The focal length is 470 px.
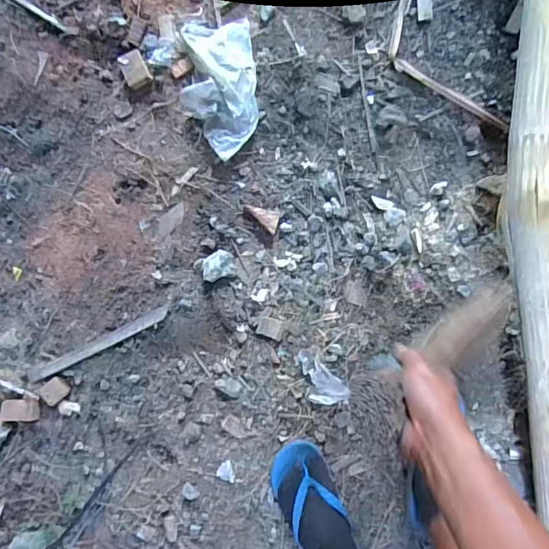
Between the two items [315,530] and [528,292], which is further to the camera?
[315,530]

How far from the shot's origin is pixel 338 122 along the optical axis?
85.7 centimetres

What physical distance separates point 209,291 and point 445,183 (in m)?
0.474

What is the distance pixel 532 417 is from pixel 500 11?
2.335 feet

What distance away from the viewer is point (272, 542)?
866 millimetres

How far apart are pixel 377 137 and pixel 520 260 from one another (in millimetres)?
323

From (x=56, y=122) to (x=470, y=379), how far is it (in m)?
0.880

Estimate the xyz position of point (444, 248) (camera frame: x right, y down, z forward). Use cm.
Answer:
(31.2, -4.7, 86.8)

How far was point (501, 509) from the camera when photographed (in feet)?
1.100

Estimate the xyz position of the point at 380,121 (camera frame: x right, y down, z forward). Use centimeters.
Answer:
(19.1, -27.5, 84.9)

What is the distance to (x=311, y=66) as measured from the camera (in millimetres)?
856

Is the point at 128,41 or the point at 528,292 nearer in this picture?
the point at 528,292

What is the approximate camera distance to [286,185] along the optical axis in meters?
0.866

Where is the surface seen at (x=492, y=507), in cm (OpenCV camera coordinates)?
(15.6, 16.7, 33.9)

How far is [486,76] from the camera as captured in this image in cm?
86.3

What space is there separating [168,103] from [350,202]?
373 mm

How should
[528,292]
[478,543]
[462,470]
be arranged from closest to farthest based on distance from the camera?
[478,543]
[462,470]
[528,292]

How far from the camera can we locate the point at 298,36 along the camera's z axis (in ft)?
2.816

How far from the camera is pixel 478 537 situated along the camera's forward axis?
0.333 meters

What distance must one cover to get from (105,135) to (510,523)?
0.815 m

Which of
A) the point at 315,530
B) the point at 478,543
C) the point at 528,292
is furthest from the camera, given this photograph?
the point at 315,530

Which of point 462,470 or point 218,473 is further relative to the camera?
point 218,473

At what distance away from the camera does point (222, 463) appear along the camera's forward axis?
0.866 metres
